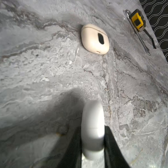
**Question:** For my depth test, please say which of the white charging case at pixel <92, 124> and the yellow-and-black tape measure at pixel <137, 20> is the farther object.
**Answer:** The yellow-and-black tape measure

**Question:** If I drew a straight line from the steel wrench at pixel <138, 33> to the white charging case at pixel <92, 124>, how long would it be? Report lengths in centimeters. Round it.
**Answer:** 39 cm

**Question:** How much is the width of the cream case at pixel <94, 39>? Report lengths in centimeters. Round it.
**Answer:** 5 cm

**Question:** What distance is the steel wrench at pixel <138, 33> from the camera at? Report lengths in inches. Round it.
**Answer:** 14 in

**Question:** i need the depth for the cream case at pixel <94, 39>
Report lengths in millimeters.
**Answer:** 148 mm

